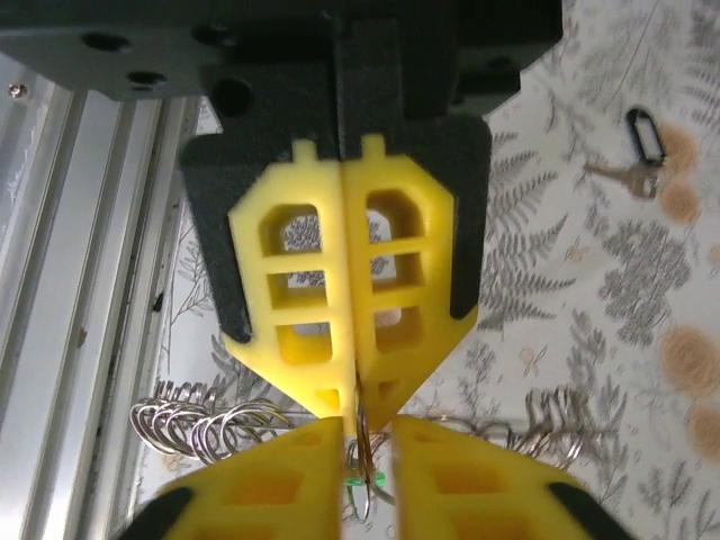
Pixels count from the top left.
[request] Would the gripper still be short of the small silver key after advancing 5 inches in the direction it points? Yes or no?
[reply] yes
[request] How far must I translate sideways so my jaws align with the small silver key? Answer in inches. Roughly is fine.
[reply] right by 7 inches
